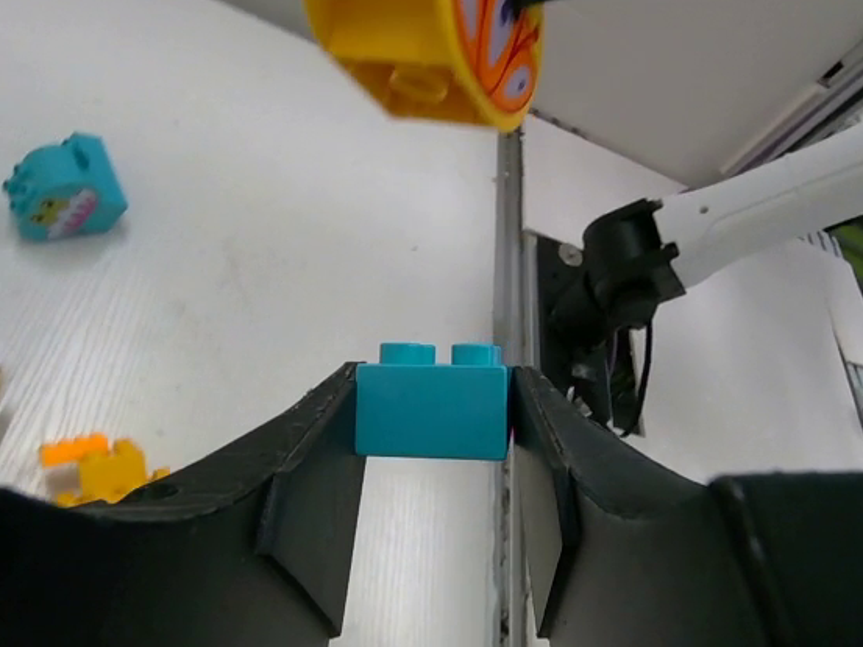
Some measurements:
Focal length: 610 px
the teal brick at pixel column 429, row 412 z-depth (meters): 0.128
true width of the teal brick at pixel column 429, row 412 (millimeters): 31
